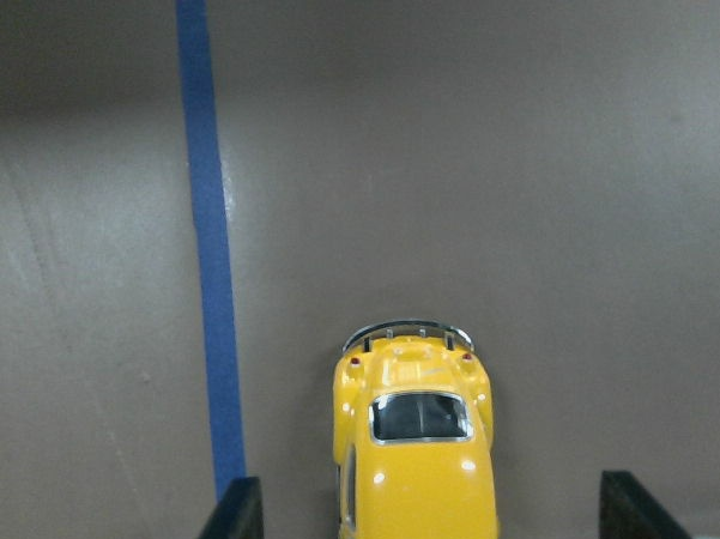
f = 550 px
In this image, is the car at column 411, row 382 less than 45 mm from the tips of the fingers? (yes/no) yes
